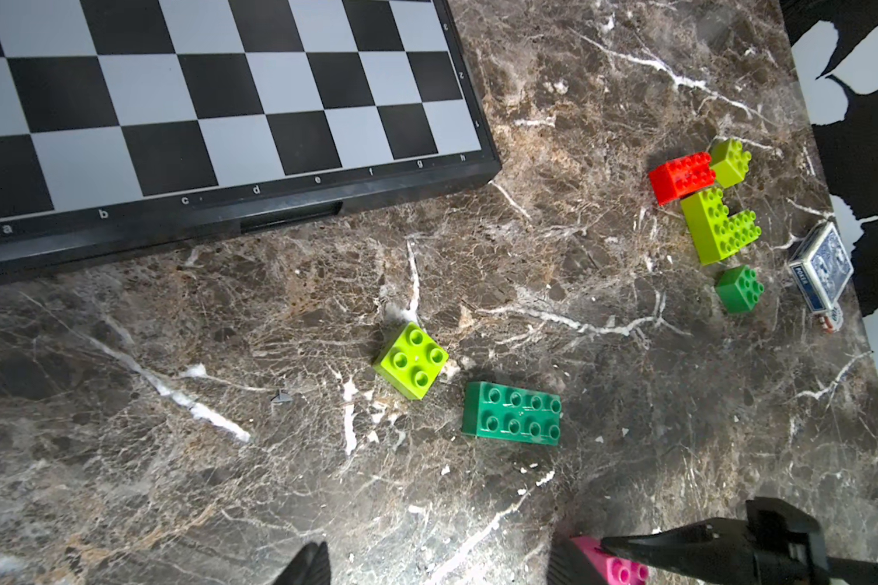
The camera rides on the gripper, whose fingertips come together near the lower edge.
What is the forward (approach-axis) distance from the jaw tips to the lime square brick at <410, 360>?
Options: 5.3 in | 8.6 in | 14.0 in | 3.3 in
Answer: 5.3 in
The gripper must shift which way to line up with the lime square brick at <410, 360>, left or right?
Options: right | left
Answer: left
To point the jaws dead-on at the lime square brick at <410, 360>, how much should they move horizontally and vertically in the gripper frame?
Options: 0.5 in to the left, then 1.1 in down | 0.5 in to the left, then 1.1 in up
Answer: 0.5 in to the left, then 1.1 in down
